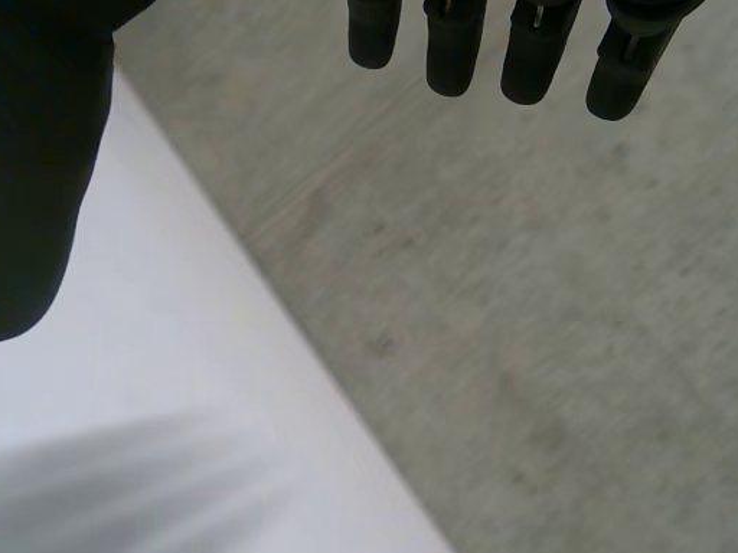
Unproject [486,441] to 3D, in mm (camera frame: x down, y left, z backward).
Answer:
(178, -126, -612)

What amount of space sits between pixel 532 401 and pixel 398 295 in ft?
0.606

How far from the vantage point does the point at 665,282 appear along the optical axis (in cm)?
58.0

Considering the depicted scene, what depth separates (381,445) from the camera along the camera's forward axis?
64.2 cm

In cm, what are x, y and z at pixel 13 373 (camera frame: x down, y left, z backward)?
(4.7, 17.3, -26.7)

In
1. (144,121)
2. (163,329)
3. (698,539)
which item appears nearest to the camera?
(163,329)

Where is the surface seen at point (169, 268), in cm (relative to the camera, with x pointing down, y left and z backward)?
(-0.7, 17.4, -48.9)

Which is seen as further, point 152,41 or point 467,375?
point 152,41

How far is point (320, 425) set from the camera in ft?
1.771

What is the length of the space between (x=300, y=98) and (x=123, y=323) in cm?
43.2

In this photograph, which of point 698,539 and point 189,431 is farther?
point 698,539

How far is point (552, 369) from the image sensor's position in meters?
0.601

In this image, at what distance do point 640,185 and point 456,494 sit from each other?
381 millimetres

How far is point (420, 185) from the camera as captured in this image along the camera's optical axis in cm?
66.1

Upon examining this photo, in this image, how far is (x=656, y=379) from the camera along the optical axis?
0.574 metres

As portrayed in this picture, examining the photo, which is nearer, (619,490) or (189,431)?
(189,431)

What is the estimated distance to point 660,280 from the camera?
1.908ft

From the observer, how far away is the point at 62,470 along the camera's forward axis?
0.253 metres

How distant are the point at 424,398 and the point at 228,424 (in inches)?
11.31

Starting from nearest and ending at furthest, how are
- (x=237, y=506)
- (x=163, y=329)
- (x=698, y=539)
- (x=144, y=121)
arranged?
(x=237, y=506), (x=163, y=329), (x=698, y=539), (x=144, y=121)

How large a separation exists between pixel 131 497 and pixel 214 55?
0.633 metres

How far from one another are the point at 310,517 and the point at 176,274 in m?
0.235

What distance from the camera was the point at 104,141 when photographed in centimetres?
56.1
